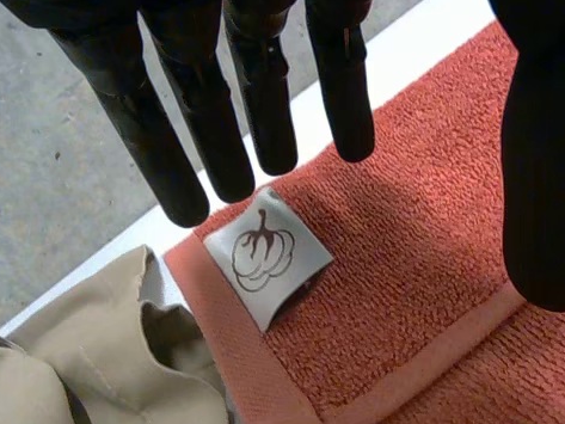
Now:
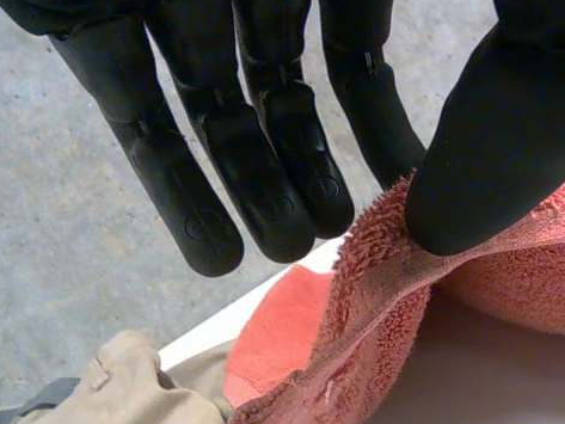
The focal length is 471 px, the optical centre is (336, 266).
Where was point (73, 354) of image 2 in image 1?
out of view
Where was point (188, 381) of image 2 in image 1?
[36, 341]
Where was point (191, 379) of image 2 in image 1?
[38, 334]
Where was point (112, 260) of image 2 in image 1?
out of view
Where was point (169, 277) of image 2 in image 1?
[13, 218]
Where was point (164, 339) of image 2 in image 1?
[23, 298]
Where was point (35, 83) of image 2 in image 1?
out of view
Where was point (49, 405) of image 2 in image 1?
out of view
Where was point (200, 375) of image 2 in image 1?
[52, 330]
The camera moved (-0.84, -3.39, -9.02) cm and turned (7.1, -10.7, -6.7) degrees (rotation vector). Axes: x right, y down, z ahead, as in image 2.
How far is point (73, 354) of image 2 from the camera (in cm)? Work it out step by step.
Same point in image 1: out of view, so can't triangulate
Depth ≈ 59.3 cm
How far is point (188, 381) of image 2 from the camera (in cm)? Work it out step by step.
Same point in image 1: (36, 341)
Lens distortion: small
With the camera's turn undone = (36, 341) rotated by (-7.1, 10.7, 6.7) degrees = (133, 364)
Disparity in x = 133 - 188 = -55 px
Pixels from centre = 133 - 336 = -203 px
Depth = (focal length × move right - pixels from centre × move ahead) / disparity = (471 × (-0.84) - (-203) × (-9.02)) / (-55) = (-395.64 - 1831.06) / (-55) = -2226.7 / (-55) = 40.5 cm
